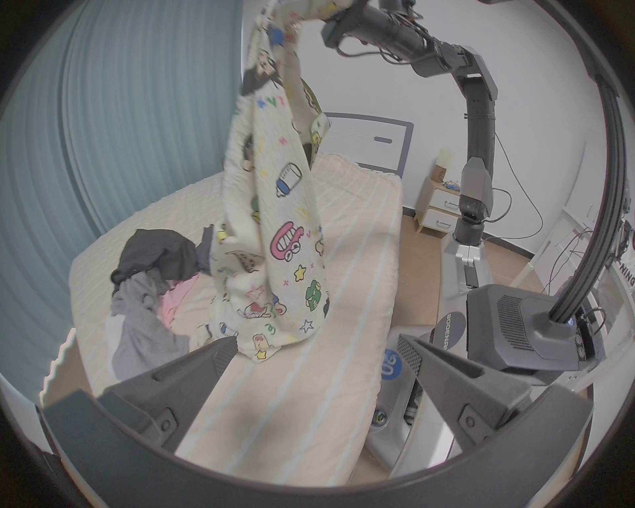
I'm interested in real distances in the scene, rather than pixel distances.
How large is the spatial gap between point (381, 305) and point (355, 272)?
116 mm

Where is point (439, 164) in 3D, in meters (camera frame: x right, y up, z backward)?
(1.032, 0.753, -1.146)

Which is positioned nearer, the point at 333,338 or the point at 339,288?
the point at 333,338

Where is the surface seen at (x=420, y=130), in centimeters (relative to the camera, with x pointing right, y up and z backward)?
(83.6, 99.5, -106.3)

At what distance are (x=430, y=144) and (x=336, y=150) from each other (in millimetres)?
827

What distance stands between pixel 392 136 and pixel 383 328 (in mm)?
1480

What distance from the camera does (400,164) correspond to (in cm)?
128.9

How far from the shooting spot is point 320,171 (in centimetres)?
116.8

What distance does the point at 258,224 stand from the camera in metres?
0.175

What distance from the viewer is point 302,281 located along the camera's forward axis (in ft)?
0.747

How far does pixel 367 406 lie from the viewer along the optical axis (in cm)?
23.2

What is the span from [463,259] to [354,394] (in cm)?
41.9

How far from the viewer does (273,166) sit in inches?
5.95

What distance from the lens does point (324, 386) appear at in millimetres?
255

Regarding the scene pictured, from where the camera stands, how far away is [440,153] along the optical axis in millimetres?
1101

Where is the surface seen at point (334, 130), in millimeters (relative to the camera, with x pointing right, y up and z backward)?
(157, 1104, -1332)

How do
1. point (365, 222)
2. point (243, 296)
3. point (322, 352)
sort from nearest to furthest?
point (243, 296), point (322, 352), point (365, 222)

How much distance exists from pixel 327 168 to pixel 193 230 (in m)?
0.960

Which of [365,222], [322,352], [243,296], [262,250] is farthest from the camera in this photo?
[365,222]

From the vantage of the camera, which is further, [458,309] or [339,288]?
[339,288]

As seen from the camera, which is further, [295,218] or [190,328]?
[190,328]

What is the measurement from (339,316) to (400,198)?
33.04 inches

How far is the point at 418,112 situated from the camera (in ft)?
3.221
